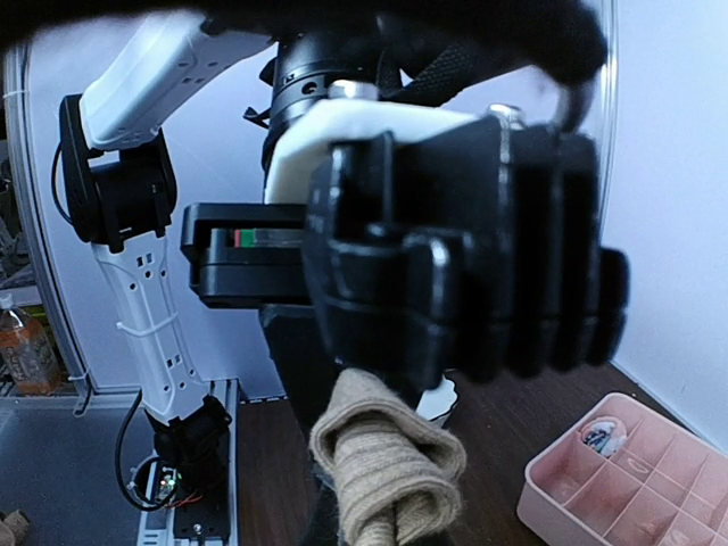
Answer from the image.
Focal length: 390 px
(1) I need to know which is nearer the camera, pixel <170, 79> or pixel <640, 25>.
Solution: pixel <170, 79>
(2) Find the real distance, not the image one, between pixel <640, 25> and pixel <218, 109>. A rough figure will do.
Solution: 30in
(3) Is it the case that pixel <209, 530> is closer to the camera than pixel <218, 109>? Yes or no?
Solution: yes
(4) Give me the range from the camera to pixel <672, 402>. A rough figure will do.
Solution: 21in
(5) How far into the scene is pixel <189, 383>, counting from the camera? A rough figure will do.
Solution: 14in
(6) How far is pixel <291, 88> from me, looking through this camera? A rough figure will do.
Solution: 5in
